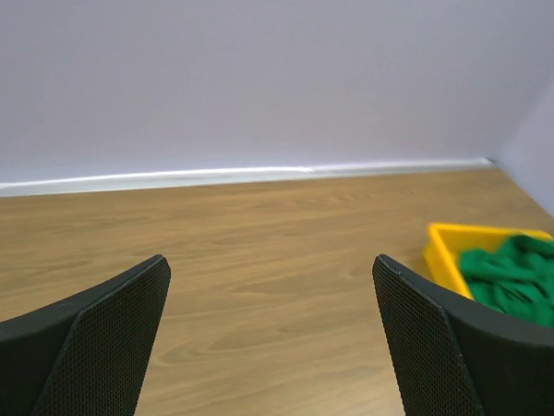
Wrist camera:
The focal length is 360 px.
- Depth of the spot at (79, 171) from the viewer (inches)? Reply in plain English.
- From the lens, the spot at (79, 171) is about 24.6 in away.
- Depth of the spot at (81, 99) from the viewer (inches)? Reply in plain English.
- From the lens, the spot at (81, 99) is about 21.6 in away.
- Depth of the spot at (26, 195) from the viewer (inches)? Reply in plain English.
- From the lens, the spot at (26, 195) is about 22.7 in away.
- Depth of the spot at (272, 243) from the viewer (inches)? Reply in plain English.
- From the lens, the spot at (272, 243) is about 23.3 in away.
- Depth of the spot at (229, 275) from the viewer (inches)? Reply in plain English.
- From the lens, the spot at (229, 275) is about 20.9 in away.
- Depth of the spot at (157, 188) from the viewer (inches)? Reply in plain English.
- From the lens, the spot at (157, 188) is about 25.2 in away.
